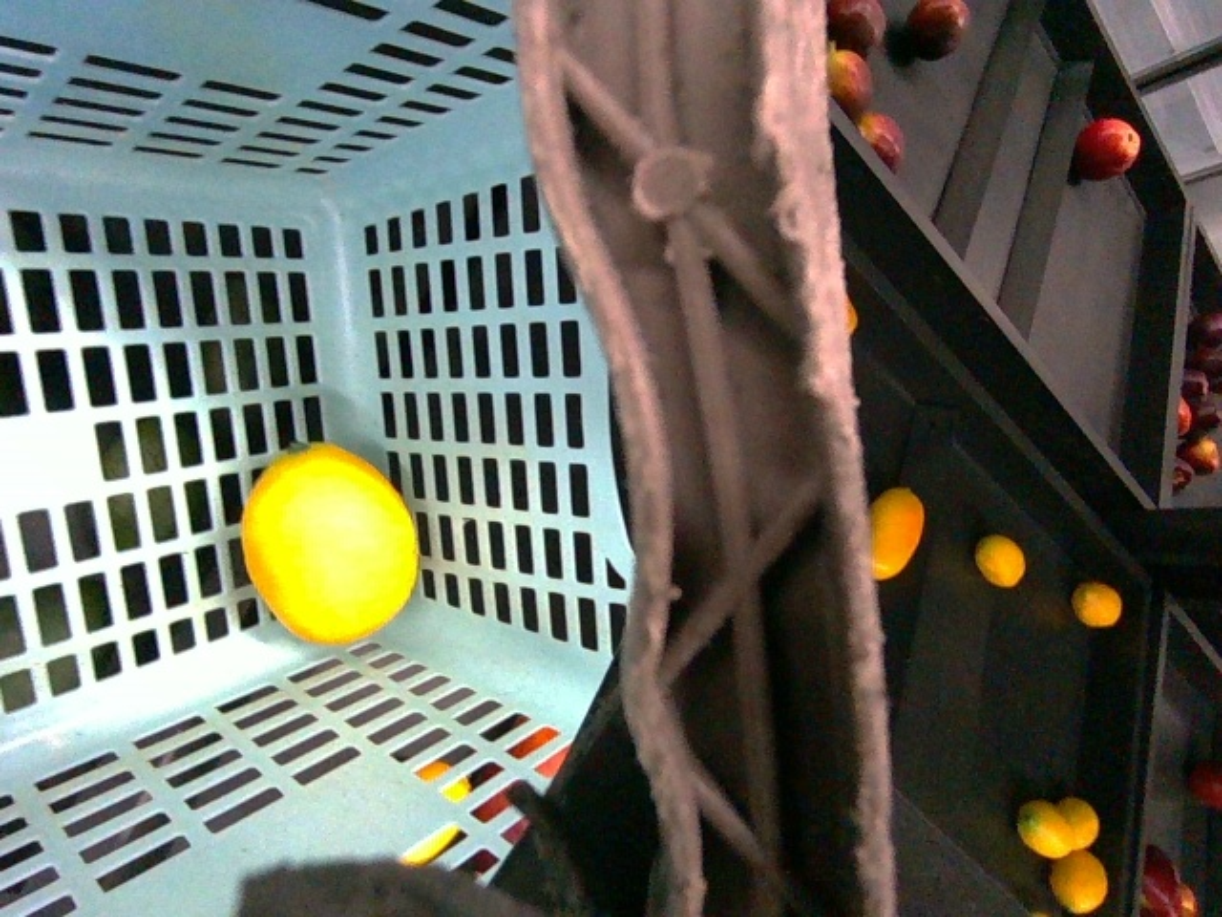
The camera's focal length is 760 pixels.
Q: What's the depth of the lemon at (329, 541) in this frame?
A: 28.8 cm
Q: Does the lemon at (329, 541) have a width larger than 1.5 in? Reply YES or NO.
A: YES
